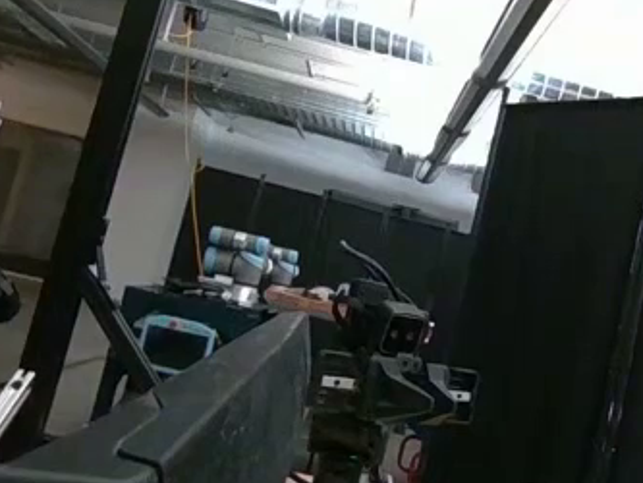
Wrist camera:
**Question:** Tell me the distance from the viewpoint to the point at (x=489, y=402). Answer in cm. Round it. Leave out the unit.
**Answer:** 160

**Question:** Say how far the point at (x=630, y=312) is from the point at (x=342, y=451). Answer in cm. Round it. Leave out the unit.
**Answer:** 91

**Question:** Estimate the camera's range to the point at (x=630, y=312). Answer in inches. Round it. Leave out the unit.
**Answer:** 53

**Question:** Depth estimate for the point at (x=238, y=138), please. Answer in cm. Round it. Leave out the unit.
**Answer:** 515

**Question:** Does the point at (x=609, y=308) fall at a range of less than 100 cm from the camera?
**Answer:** no

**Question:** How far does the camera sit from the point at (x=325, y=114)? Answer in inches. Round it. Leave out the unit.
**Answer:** 193

